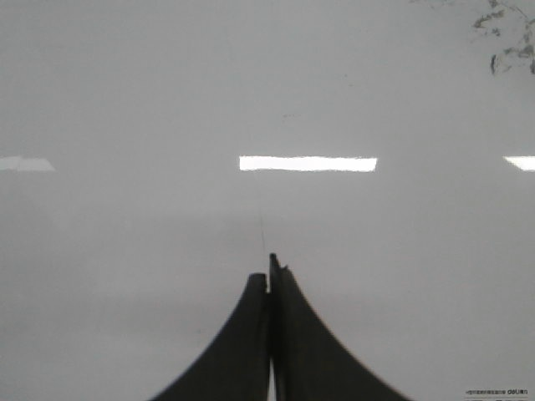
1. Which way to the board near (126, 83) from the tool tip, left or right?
Left
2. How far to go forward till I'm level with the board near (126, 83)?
23.1cm
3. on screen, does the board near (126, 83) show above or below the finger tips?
Above
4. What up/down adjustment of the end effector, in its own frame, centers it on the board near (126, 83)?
Up 3.6cm
